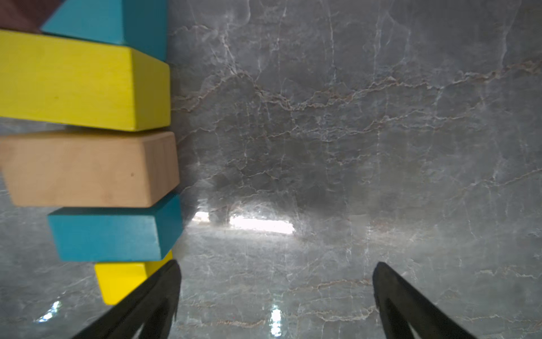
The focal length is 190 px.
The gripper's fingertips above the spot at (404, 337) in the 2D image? yes
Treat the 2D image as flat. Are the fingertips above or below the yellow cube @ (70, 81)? below
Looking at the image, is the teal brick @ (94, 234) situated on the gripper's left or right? left
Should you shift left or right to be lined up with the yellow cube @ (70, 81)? left
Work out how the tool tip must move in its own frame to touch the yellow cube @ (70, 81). left: 3.1 in; up: 3.2 in; forward: 0.6 in
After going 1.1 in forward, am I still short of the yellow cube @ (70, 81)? no
